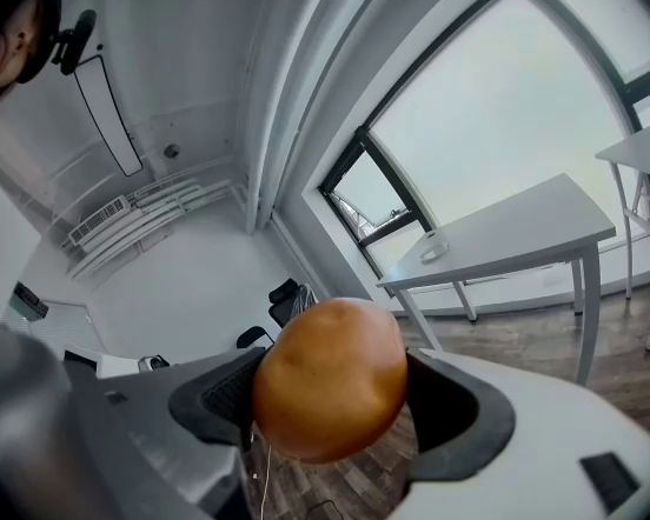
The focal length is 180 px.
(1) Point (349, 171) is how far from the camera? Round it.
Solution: 1.8 metres
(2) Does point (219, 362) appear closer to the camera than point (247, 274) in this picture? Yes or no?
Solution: Yes
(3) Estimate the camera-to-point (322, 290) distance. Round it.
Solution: 2.5 metres
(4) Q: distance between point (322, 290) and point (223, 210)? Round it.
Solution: 2.0 metres
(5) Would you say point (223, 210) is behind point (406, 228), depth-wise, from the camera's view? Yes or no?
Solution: Yes
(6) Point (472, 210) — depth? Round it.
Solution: 1.1 metres
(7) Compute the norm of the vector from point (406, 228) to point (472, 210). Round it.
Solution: 0.6 metres
